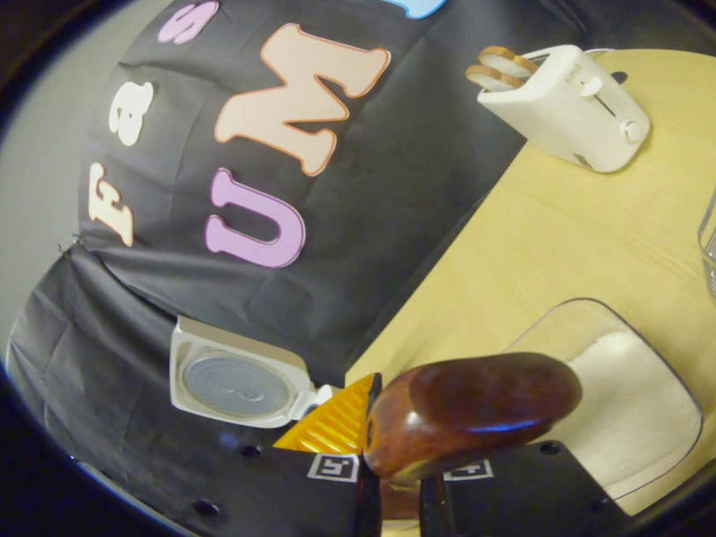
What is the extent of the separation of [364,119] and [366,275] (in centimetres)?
44.6

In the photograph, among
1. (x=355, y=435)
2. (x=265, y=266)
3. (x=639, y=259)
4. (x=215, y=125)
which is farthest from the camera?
(x=265, y=266)

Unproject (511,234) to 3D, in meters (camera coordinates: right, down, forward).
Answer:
(0.253, -0.065, 0.412)

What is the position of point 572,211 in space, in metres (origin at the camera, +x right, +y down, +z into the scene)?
(0.291, -0.090, 0.297)

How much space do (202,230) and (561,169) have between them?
873 millimetres

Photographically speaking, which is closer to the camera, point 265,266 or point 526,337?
point 526,337

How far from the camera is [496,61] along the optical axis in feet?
0.838

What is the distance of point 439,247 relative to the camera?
27.07 inches

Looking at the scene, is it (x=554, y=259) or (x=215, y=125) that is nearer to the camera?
(x=554, y=259)

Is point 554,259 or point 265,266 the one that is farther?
point 265,266

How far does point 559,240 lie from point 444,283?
0.277m

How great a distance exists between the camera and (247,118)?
544 mm

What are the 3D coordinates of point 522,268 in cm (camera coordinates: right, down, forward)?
(23.8, 0.1, 36.0)

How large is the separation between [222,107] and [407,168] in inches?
19.64

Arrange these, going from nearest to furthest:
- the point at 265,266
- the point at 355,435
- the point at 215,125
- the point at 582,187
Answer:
the point at 355,435 < the point at 582,187 < the point at 215,125 < the point at 265,266

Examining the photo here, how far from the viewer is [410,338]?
0.579 meters

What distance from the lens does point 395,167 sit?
58.8cm

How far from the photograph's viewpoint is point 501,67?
0.862 feet

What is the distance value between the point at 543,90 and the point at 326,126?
467mm

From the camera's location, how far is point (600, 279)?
22.5 centimetres

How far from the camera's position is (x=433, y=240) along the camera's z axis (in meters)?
0.678

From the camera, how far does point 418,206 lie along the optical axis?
25.00 inches

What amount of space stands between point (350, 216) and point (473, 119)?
38.8cm
